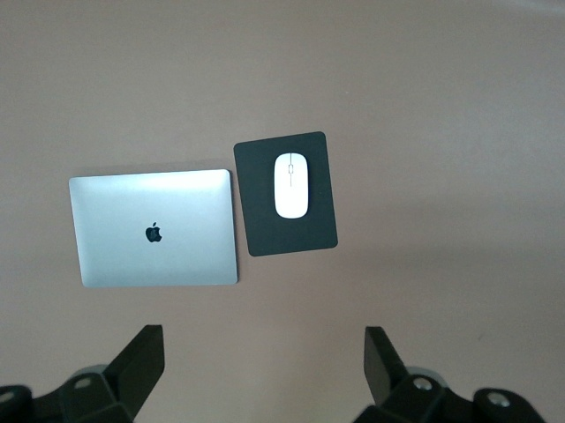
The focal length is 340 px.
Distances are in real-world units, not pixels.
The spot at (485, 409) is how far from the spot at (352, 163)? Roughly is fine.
Just about 53 cm.
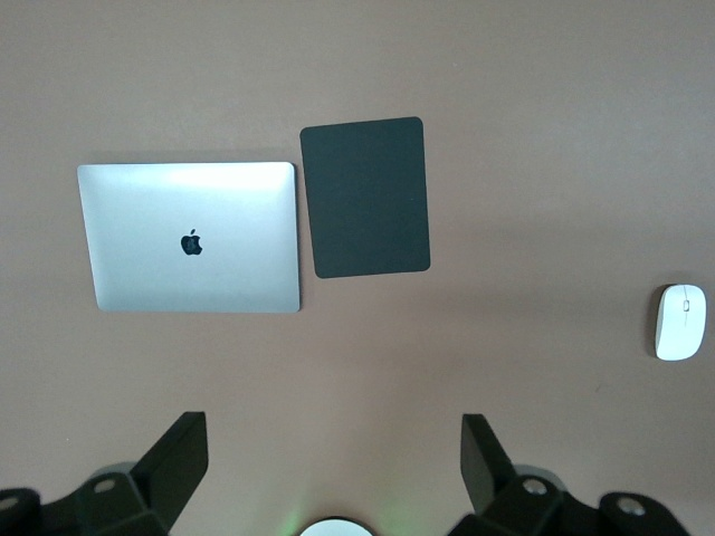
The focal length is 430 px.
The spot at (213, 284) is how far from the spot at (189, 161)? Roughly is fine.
Just about 17 cm.
